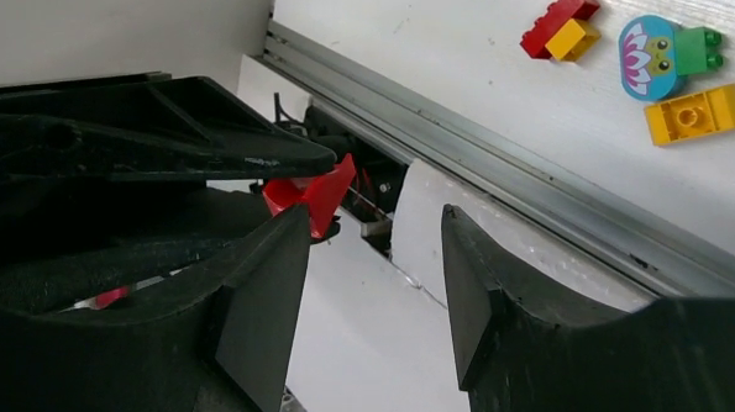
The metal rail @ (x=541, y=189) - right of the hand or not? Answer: yes
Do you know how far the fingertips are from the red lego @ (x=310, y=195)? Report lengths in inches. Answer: 0.8
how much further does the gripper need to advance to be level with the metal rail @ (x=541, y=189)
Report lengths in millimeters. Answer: 197
